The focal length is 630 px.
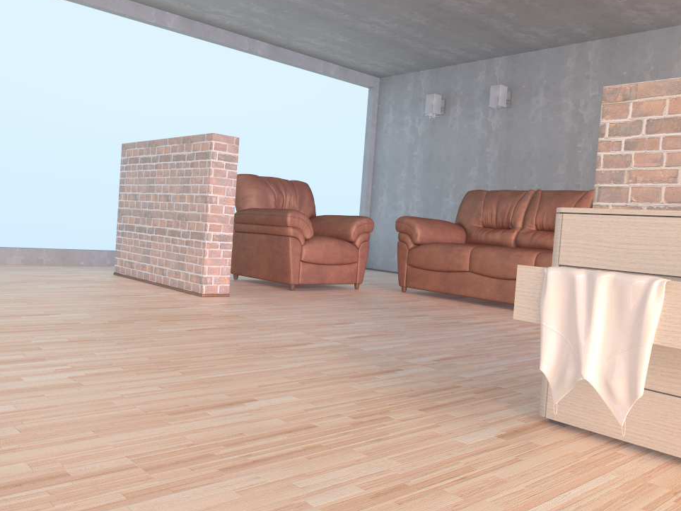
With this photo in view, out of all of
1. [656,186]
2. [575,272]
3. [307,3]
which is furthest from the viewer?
[307,3]

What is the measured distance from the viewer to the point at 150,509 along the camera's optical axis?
3.59ft

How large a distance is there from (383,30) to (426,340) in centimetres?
408

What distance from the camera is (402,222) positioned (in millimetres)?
5349

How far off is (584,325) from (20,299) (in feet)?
9.86

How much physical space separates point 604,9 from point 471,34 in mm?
1283

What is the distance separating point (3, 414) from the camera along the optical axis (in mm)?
1533

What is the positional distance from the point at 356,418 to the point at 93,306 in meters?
2.13

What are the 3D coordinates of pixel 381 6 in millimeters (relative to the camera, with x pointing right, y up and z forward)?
(360, 2181, 5485)

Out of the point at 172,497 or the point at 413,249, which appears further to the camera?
the point at 413,249

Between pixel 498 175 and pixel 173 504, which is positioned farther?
pixel 498 175

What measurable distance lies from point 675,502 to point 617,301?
426 mm

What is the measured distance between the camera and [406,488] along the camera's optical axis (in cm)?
125

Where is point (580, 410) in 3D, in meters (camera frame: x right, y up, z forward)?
(0.65, -0.42, 1.69)

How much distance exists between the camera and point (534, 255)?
4.44 m

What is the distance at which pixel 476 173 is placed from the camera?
6.91 metres

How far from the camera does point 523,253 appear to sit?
450cm

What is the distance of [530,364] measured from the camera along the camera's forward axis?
103 inches

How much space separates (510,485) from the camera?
131cm

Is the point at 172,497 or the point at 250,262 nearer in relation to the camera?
the point at 172,497

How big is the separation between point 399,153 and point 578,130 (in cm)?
235

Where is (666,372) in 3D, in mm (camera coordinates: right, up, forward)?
(798, -286, 1525)

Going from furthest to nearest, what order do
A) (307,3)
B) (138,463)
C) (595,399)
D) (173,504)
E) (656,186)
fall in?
1. (307,3)
2. (656,186)
3. (595,399)
4. (138,463)
5. (173,504)
